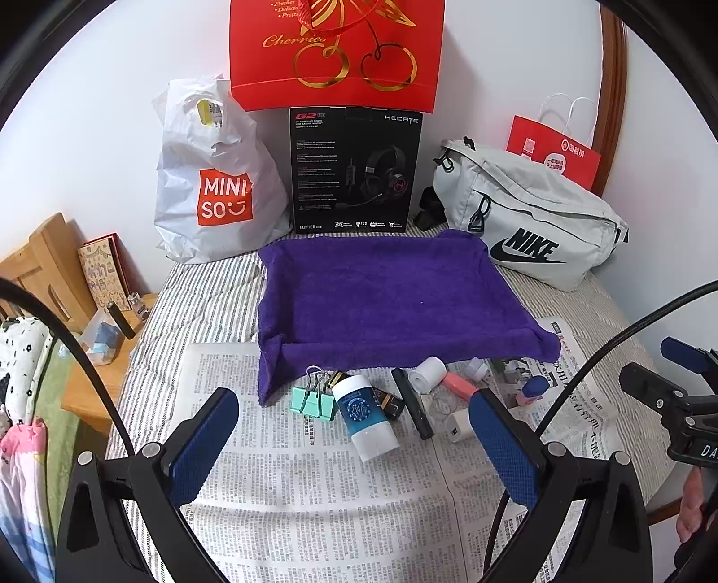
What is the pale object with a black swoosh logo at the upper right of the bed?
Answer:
A Nike bag
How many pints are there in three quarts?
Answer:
Six pints
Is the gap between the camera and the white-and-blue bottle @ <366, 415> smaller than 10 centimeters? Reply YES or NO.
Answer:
NO.
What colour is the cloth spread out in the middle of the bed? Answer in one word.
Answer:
Purple
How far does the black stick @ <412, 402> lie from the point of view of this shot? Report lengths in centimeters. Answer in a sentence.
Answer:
The depth is 25.4 centimeters.
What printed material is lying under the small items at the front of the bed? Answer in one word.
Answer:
Newspaper
